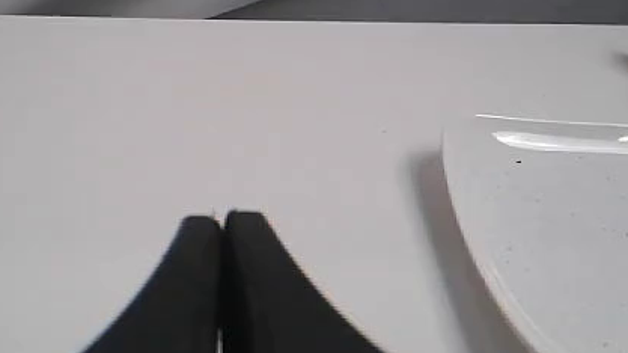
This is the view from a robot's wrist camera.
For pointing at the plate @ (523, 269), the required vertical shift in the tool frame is down.
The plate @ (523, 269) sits 290 millimetres from the gripper's fingertips.
